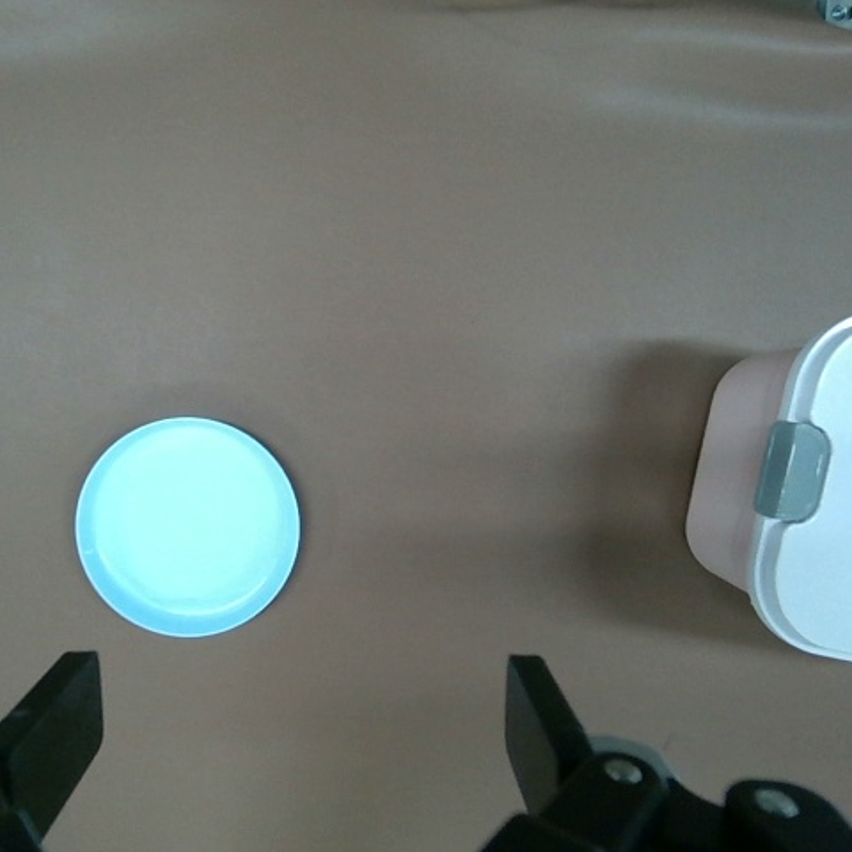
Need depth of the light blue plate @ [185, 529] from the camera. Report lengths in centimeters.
58.8 cm

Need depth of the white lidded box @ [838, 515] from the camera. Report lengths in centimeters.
45.2 cm

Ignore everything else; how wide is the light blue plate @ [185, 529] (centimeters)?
18.8 cm

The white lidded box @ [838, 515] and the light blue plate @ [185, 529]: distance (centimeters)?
48.5 cm

